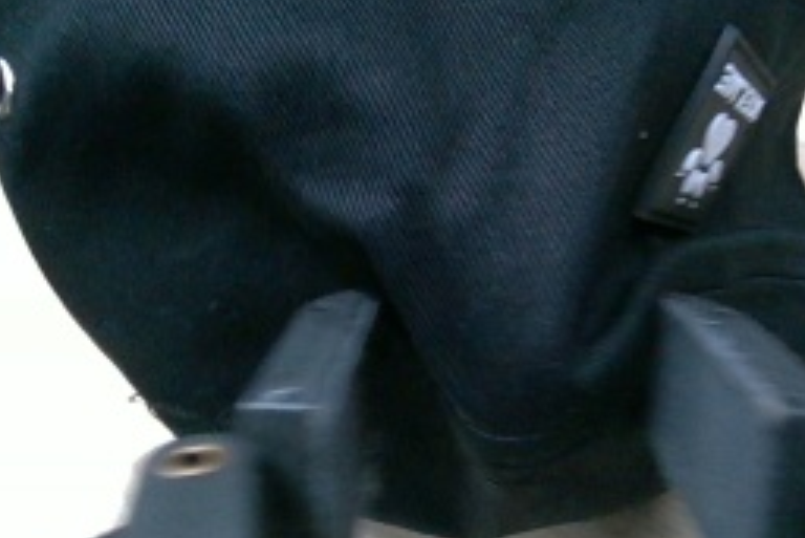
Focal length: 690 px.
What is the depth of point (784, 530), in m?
0.070
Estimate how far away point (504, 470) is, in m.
0.097
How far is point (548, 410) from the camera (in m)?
0.090
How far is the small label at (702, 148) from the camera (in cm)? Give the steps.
Physical size ≈ 2.5 cm
Opposite edges: (664, 222), (754, 53)
Size in pixels = √((754 - 664)² + (222 - 53)²) = 191 px
Depth = focal length × physical size / size in pixels = 690 × 2.5 / 191 = 9.0 cm
